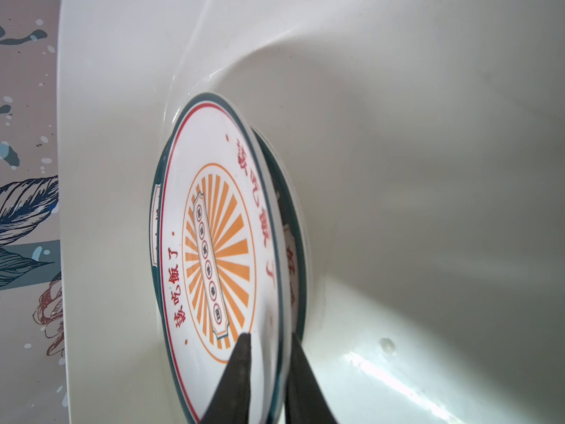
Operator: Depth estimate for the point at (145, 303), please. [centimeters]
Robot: 23.5 centimeters
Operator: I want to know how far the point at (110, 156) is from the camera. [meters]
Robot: 0.195 meters
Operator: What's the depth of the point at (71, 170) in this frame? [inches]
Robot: 7.1 inches
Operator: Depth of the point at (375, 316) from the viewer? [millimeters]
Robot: 107 millimeters
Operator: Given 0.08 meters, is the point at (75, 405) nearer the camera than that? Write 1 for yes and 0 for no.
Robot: 0
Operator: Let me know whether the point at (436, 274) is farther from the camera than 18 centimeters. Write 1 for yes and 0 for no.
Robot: 0
